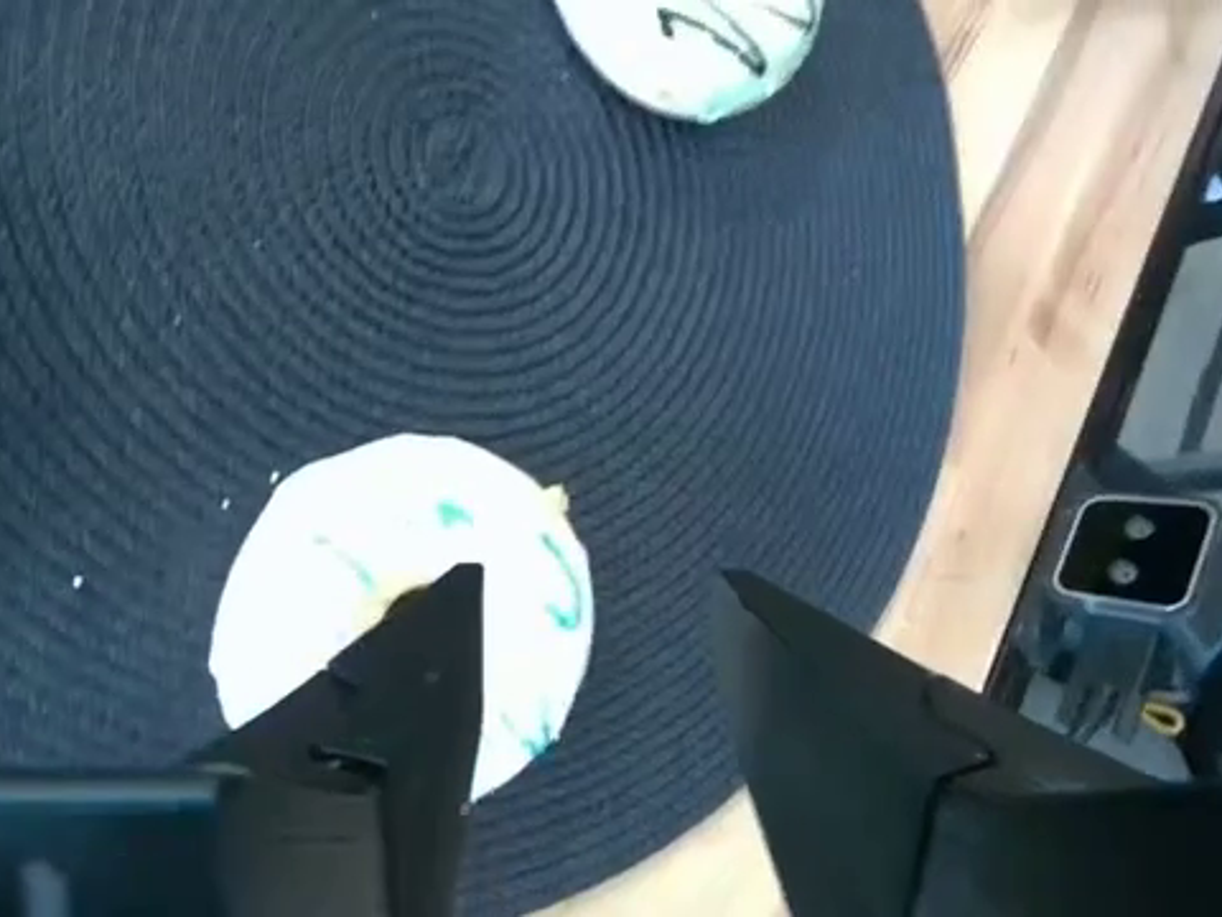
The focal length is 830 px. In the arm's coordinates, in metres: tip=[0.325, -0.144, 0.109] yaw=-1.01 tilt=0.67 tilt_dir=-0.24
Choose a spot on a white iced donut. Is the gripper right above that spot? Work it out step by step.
White iced donut: pixel (413, 505)
Where the gripper would land: (366, 583)
Offset right in the picture ≈ -0.001 m
Offset up in the picture ≈ 0.017 m
Picture right, in the arm's axes = (cos(yaw), sin(yaw)) = (cos(-1.01), sin(-1.01)) = (0.532, -0.847)
Picture up, in the arm's axes = (-sin(yaw), cos(yaw)) = (0.847, 0.532)
Move = offset right · picture right + offset up · picture up = -0.001 · (0.532, -0.847) + 0.017 · (0.847, 0.532) = (0.014, 0.010) m
New position = tip + move = (0.325, -0.144) + (0.014, 0.010) = (0.339, -0.134) m
Distance to move = √(0.014² + 0.010²) = 0.017 m
Lined up (within 0.02 m)? 0.017 < 0.02, so yes
